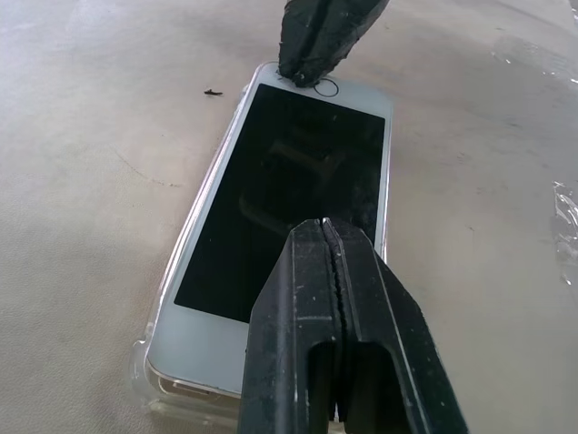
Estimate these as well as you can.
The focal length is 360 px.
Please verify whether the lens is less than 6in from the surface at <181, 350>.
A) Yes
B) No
A
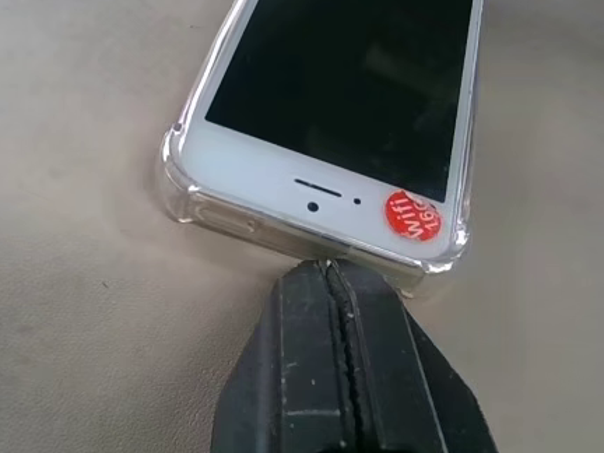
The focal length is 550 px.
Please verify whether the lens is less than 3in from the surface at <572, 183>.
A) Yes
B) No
B
